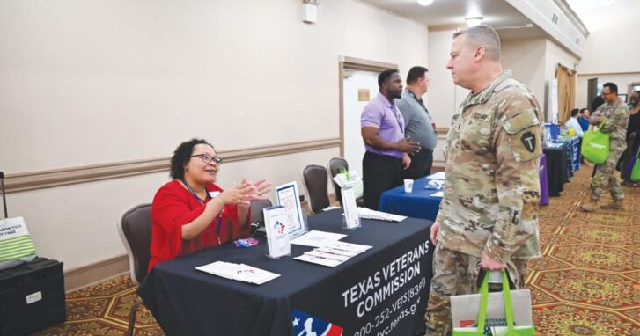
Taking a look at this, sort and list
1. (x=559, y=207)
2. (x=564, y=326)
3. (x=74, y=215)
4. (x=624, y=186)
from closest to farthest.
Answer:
(x=564, y=326) → (x=74, y=215) → (x=559, y=207) → (x=624, y=186)

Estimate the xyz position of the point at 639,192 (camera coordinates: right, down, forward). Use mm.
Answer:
(4814, 365, 7067)

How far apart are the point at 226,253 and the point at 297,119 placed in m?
3.56

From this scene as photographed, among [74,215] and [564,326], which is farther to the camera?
[74,215]

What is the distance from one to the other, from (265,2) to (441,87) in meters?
4.88

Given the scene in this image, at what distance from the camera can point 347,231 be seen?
7.79 ft

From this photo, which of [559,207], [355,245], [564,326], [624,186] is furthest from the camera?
[624,186]

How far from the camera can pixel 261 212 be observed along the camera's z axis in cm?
281

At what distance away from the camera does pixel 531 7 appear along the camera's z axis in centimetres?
771

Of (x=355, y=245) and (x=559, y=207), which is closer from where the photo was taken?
(x=355, y=245)

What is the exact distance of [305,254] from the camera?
1.98 meters

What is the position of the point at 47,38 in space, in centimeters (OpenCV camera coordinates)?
(-177, -84, 321)

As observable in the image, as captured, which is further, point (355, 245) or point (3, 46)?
point (3, 46)

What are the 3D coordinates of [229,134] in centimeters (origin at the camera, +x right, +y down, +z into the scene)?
(-85, -32, 457)

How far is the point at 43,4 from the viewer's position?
3.18 m

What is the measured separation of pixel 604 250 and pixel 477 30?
342 cm

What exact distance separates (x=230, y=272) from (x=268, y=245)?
0.22 metres

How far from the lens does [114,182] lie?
3667 mm

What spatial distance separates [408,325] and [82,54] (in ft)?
9.15

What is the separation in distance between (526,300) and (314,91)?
14.5ft

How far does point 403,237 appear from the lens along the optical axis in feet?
7.47

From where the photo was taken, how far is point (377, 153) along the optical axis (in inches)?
160

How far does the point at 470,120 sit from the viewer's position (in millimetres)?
1747
